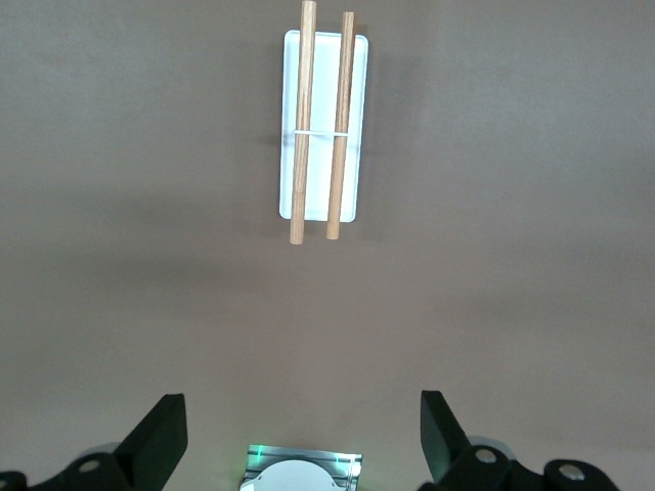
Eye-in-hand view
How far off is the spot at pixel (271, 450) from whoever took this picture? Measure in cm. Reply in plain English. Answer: Approximately 68 cm.
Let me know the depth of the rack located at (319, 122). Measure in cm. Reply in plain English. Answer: Looks like 51 cm.
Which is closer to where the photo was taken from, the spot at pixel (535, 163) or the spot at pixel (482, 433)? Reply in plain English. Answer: The nearer one is the spot at pixel (535, 163).
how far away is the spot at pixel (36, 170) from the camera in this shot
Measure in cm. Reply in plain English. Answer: Depth: 54 cm.
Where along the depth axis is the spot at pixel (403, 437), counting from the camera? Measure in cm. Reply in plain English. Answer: Approximately 67 cm.
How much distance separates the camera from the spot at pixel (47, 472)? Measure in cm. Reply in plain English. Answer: 68 cm.
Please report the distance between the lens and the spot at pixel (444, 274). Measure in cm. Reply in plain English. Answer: Around 59 cm.
